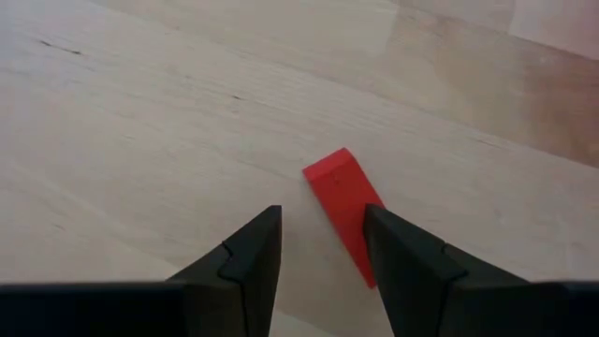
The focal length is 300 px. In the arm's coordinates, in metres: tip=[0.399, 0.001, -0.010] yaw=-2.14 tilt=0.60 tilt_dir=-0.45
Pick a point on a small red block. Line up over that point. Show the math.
Small red block: at (346, 212)
Where the gripper would land: (327, 218)
Offset right in the image: about 0.007 m
Offset up in the image: about 0.002 m
Image right, in the arm's axes = (cos(yaw), sin(yaw)) = (cos(-2.14), sin(-2.14)) = (-0.539, -0.842)
Image up, in the arm's axes = (-sin(yaw), cos(yaw)) = (0.842, -0.539)
Move = offset right * image right + offset up * image up = 0.007 * (-0.539, -0.842) + 0.002 * (0.842, -0.539) = (-0.002, -0.007) m
New position = tip + move = (0.399, 0.001) + (-0.002, -0.007) = (0.397, -0.006) m
Distance to move = sqrt((-0.002)^2 + (-0.007)^2) = 0.007 m
Already lined up (within 0.02 m)? 0.007 < 0.02, so yes
